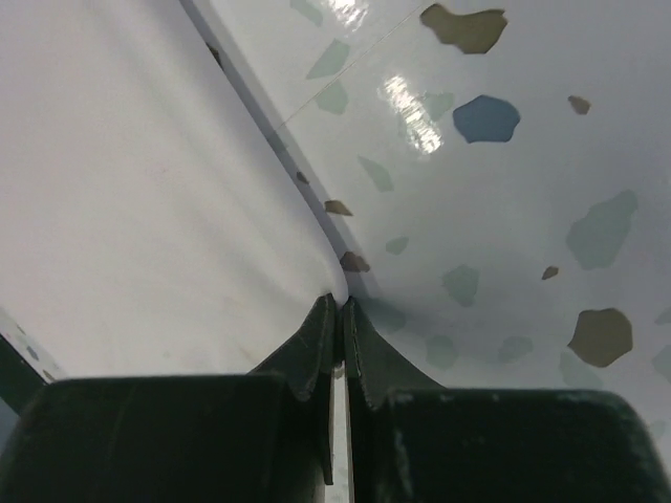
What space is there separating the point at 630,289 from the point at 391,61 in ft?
0.284

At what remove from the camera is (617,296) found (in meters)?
0.110

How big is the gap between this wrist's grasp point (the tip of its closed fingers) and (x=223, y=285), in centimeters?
5.4

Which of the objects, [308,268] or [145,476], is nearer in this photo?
[145,476]

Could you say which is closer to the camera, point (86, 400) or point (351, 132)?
point (86, 400)

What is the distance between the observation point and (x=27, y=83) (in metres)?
0.165

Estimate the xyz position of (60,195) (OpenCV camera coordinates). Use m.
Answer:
(-0.135, -0.030, 0.195)

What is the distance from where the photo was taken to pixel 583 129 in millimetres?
95

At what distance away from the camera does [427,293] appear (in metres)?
0.136

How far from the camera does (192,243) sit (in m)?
0.169

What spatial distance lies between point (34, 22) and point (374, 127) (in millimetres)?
134

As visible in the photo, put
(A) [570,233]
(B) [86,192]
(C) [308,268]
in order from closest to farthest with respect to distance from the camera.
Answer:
1. (A) [570,233]
2. (C) [308,268]
3. (B) [86,192]

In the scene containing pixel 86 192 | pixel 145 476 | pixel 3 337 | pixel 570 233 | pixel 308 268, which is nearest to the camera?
pixel 145 476

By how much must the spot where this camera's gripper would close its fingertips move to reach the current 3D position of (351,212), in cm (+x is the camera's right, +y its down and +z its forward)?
(0.4, -3.3, -1.6)

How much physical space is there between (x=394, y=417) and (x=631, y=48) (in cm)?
9.3

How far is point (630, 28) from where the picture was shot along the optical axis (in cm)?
8.3

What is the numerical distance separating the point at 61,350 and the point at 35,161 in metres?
0.156

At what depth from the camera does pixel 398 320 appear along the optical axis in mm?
147

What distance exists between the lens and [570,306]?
0.117m

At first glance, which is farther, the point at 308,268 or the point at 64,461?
the point at 308,268

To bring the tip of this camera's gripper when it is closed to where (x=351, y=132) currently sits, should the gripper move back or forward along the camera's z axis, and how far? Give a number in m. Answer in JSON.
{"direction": "back", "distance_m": 0.030}

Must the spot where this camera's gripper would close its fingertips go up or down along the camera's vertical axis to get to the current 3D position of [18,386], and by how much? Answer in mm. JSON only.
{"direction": "down", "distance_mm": 100}

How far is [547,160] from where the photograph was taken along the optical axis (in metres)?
0.101

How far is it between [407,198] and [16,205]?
0.214m

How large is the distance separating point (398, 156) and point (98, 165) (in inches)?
5.17

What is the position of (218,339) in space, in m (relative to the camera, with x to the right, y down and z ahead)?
(-0.059, 0.038, 0.195)

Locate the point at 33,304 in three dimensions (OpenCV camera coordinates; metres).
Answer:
(-0.205, 0.031, 0.268)
